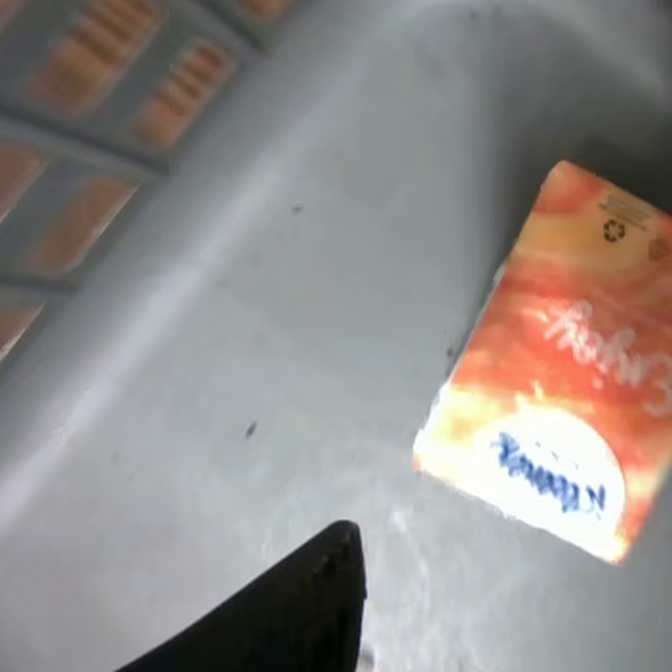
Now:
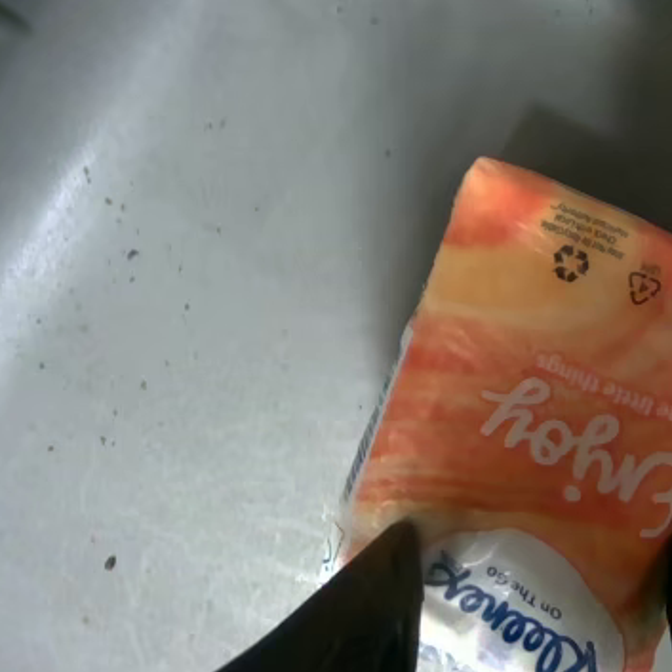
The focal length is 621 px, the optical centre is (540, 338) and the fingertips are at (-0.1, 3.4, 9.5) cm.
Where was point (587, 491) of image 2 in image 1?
[609, 380]
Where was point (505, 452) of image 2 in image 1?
[557, 351]
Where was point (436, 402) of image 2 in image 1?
[517, 314]
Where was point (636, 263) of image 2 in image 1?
[654, 235]
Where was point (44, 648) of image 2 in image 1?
[194, 490]
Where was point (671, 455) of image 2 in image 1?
[667, 358]
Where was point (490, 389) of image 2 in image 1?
[554, 307]
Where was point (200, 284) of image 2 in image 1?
[341, 234]
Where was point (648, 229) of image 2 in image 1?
[663, 215]
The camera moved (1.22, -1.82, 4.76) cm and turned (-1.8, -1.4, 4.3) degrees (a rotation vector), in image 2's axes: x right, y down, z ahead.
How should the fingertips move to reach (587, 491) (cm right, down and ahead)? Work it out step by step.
Same point in image 1: (609, 380)
Lens distortion: small
Corrected for the turn = (609, 380) rotated by (1.8, 1.4, -4.3) degrees = (627, 355)
Disparity in y = 355 − 491 = -136 px
Pixels from centre = 355 − 338 = 17 px
Depth = (focal length × move down − pixels from centre × move ahead) ÷ disparity = (621 × (-1.82) − 17 × 4.76) ÷ (-136) = (-1130.22 − 80.92) ÷ (-136) = -1211.14 ÷ (-136) = 8.9 cm
Right of the camera = (x − centre x) × depth ÷ focal length = (587 − 540) × 8.9 ÷ 621 = 0.7 cm
Down from the camera = (y − centre y) × depth ÷ focal length = (491 − 338) × 8.9 ÷ 621 = 2.2 cm
From the fingertips = (right, down, depth) − fingertips = (0.7, 2.2, 8.9) − (-0.1, 3.4, 9.5) = (0.8, -1.2, -0.6) cm
If I closed now, would that point be between the fingertips? maybe
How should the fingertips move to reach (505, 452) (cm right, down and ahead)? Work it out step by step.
Same point in image 1: (557, 351)
Lens distortion: small
Corrected for the turn = (557, 351) rotated by (1.8, 1.4, -4.3) degrees = (572, 330)
Disparity in y = 330 − 452 = -122 px
Pixels from centre = 330 − 338 = -8 px
Depth = (focal length × move down − pixels from centre × move ahead) ÷ disparity = (621 × (-1.82) − (-8) × 4.76) ÷ (-122) = (-1130.22 − (-38.08)) ÷ (-122) = -1092.14 ÷ (-122) = 9.0 cm
Right of the camera = (x − centre x) × depth ÷ focal length = (505 − 540) × 9.0 ÷ 621 = -0.5 cm
Down from the camera = (y − centre y) × depth ÷ focal length = (452 − 338) × 9.0 ÷ 621 = 1.7 cm
From the fingertips = (right, down, depth) − fingertips = (-0.5, 1.7, 9.0) − (-0.1, 3.4, 9.5) = (-0.4, -1.7, -0.5) cm
If I closed now, would that point be between the fingertips? no
